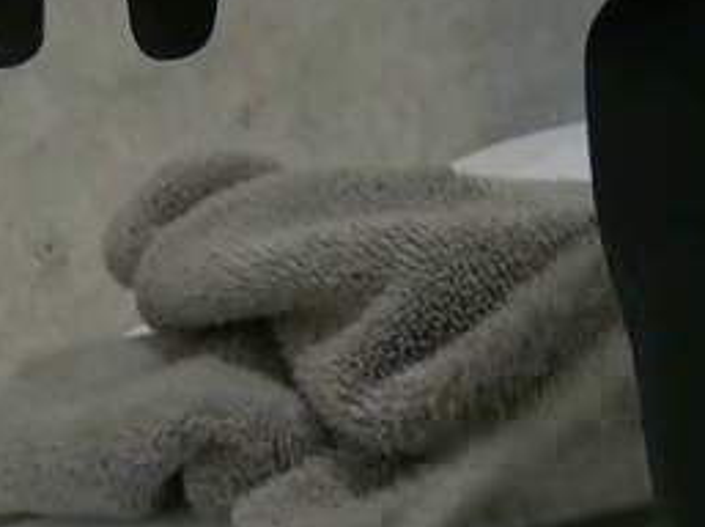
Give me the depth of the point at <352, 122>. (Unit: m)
0.926 m.
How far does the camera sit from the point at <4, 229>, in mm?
714 mm.
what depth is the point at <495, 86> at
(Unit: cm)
104.1 cm.
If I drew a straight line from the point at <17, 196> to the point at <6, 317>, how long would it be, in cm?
8.2 cm.
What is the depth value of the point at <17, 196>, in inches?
28.5 in.
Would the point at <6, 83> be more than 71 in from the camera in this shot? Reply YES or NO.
NO.
